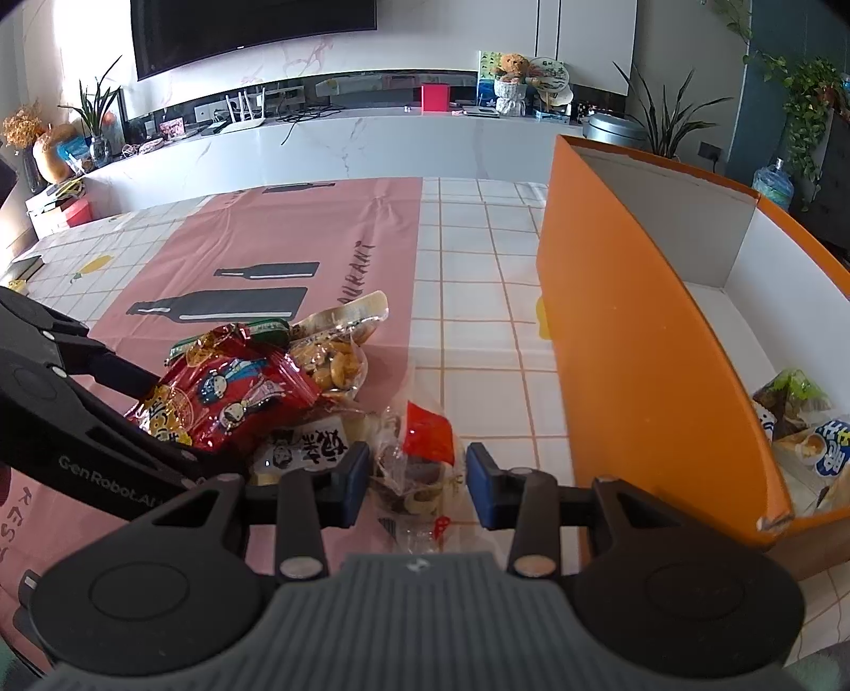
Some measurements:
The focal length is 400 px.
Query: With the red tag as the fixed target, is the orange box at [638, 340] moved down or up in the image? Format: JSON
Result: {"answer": "down"}
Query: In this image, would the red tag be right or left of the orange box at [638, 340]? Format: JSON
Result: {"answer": "left"}
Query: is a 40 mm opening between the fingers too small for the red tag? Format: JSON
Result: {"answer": false}
